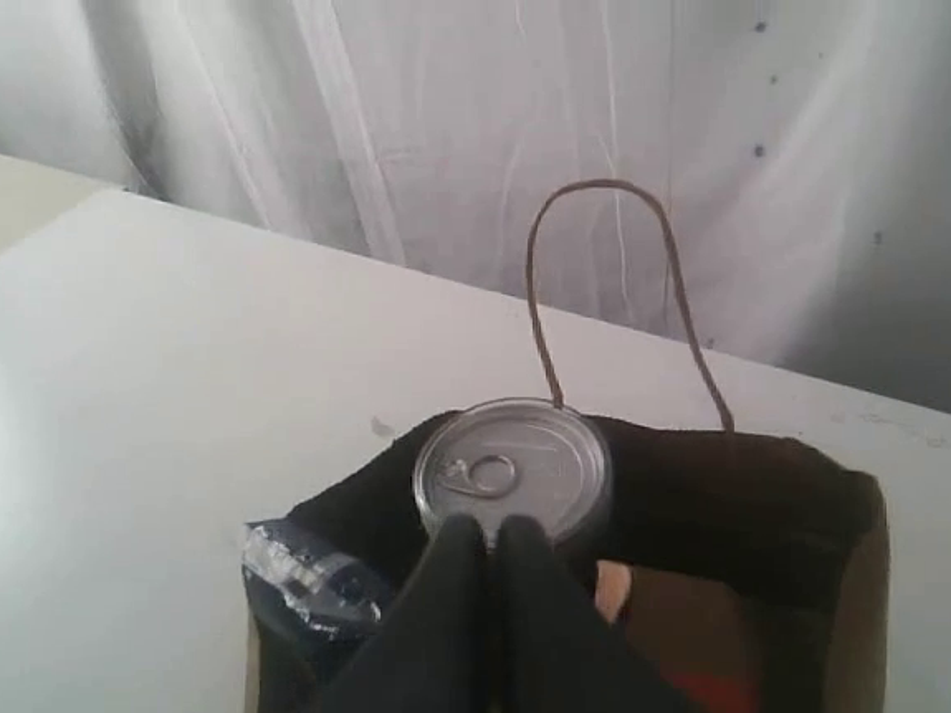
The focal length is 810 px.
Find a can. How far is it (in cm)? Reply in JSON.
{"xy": [513, 467], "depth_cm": 30.7}
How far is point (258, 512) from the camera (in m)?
0.68
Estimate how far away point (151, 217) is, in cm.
108.8
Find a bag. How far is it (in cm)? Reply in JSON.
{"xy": [855, 629], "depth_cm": 26.4}
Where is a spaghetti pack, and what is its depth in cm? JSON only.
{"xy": [303, 573], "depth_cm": 29.3}
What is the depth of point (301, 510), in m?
0.33
